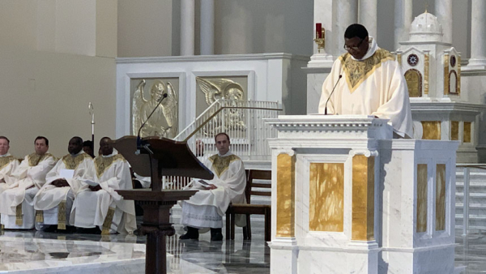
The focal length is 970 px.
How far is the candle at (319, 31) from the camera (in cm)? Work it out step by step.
Endpoints: (318, 22), (319, 38)
Actual span ≈ 25.7 cm
Span in pixels = √((319 - 318)² + (38 - 22)²) = 16 px
Distance = focal length × actual span / span in pixels = 970 × 25.7 / 16 = 1558.1 cm
